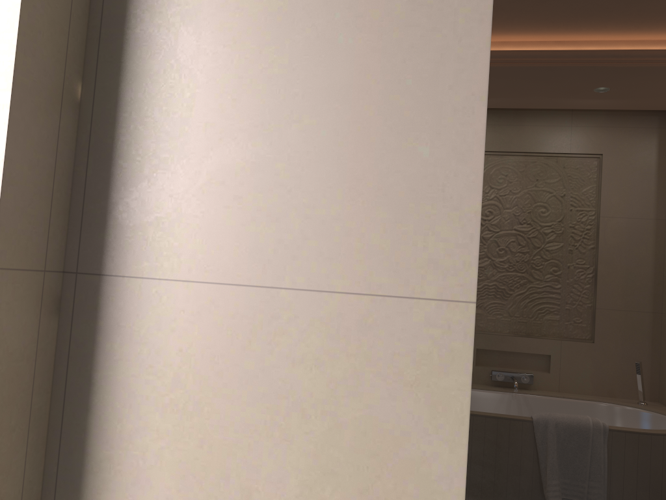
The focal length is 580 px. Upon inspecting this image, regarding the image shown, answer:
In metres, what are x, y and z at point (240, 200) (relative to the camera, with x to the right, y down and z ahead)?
(-0.10, -0.06, 0.65)

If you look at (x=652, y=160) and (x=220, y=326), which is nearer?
(x=220, y=326)

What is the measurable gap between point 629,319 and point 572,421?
1.33 metres

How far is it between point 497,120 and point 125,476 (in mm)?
4023

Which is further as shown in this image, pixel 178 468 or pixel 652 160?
pixel 652 160

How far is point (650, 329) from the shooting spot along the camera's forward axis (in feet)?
12.9

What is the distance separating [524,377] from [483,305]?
570mm

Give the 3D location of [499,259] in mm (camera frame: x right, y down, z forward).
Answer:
(1204, 68, 4178)

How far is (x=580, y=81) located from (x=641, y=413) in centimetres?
210

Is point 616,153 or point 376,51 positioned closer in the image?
point 376,51

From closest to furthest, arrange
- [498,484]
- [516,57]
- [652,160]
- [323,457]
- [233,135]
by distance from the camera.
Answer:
[323,457]
[233,135]
[498,484]
[516,57]
[652,160]

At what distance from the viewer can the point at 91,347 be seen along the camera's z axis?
2.21 feet

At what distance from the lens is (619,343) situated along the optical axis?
156 inches

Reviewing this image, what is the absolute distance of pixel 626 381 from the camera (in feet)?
12.9

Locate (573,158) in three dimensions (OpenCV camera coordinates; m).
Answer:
(1.72, -0.65, 4.12)

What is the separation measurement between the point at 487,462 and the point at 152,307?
9.23 feet

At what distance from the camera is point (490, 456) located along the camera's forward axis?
10.0 ft

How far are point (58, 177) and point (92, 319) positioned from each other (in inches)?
6.7

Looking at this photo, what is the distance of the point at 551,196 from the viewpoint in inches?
163

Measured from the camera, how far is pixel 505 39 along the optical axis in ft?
10.9

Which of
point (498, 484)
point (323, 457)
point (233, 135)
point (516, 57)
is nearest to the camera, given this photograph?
point (323, 457)

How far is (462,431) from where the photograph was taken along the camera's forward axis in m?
0.59

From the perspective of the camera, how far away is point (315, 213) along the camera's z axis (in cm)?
64
